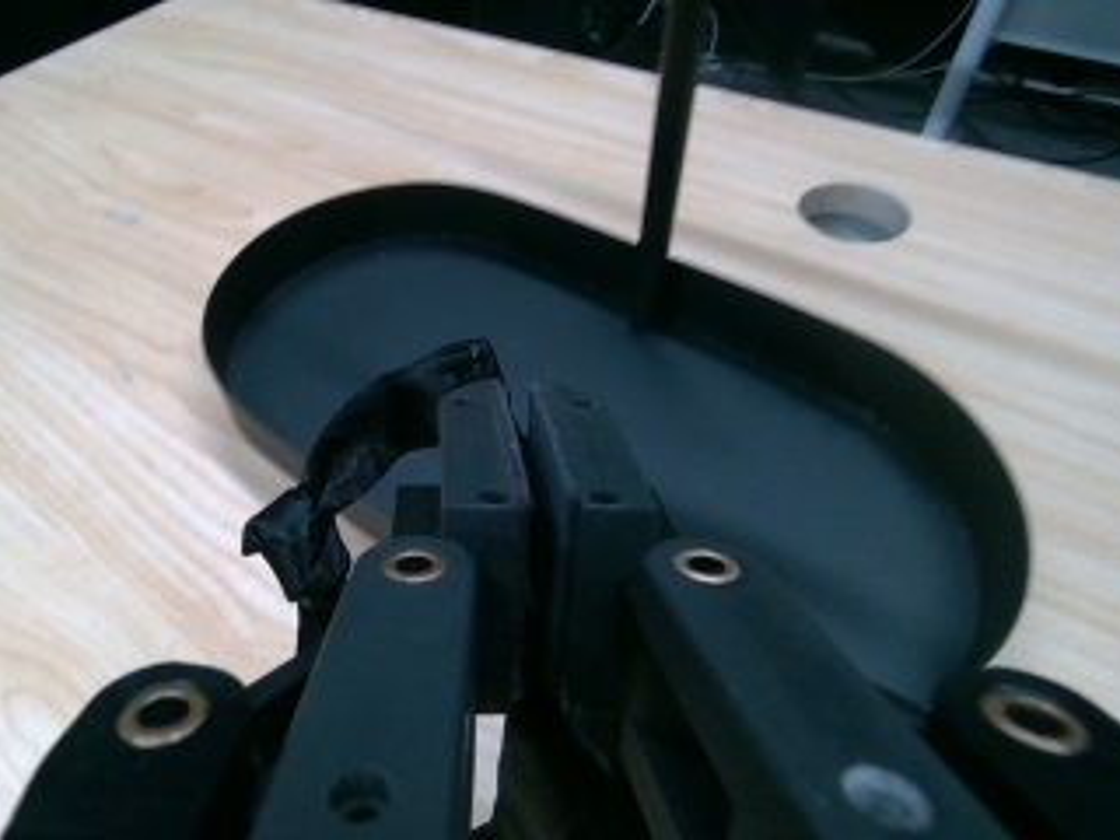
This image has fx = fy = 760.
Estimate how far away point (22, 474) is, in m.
0.29
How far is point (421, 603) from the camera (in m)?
0.07
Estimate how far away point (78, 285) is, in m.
0.37
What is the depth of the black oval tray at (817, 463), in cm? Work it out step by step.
True span: about 29.7 cm
Edges: (224, 270), (1026, 565)
Apparent span = sqrt((1026 - 224)^2 + (565 - 270)^2) = 855 px
Distance from the camera = focal length * true span / apparent span = 760 * 29.7 / 855 = 26.4 cm
